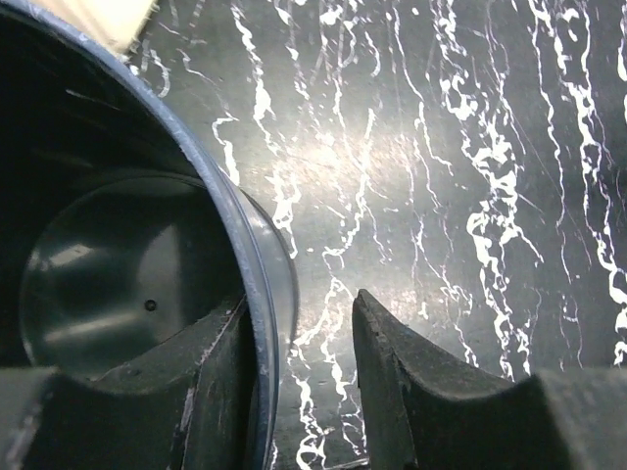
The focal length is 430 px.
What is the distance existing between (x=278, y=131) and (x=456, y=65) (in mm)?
183

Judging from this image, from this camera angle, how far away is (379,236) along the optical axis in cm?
39.7

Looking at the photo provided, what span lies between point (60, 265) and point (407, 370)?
17.8 centimetres

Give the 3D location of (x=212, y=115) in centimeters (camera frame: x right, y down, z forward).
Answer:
(-8.8, -10.5, 37.0)

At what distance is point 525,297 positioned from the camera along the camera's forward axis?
42.2 cm

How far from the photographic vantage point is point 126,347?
19.4 centimetres

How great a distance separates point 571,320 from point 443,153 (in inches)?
8.66

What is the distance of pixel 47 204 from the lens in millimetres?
186

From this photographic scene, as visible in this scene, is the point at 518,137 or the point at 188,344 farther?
the point at 518,137

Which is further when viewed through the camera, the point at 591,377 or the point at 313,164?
the point at 313,164

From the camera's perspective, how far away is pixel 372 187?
394mm

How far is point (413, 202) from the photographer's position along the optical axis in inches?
15.78

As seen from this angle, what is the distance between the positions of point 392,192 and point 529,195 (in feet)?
0.469

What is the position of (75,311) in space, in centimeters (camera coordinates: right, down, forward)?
(-10.9, 3.5, 19.2)

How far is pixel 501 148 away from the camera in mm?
413

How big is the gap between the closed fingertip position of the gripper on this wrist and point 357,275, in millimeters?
250

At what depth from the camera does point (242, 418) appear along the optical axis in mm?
105

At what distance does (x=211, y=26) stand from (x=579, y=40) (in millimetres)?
361

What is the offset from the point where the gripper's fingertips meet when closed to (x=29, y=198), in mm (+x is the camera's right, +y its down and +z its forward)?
(-118, -36, 29)

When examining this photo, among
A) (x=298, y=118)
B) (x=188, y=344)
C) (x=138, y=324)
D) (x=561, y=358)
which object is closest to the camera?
(x=188, y=344)

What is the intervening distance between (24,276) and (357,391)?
300 millimetres

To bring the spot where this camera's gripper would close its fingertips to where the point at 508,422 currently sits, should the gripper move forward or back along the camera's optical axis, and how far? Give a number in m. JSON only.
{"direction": "back", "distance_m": 0.112}

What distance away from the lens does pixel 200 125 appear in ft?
1.209

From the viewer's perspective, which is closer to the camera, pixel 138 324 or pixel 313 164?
pixel 138 324

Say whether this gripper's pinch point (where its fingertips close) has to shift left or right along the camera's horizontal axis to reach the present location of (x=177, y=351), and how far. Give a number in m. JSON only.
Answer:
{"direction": "left", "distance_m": 0.025}

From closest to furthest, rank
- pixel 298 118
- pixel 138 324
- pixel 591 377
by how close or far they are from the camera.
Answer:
pixel 591 377, pixel 138 324, pixel 298 118

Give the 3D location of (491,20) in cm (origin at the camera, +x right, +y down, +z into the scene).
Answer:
(17.2, -20.8, 40.7)
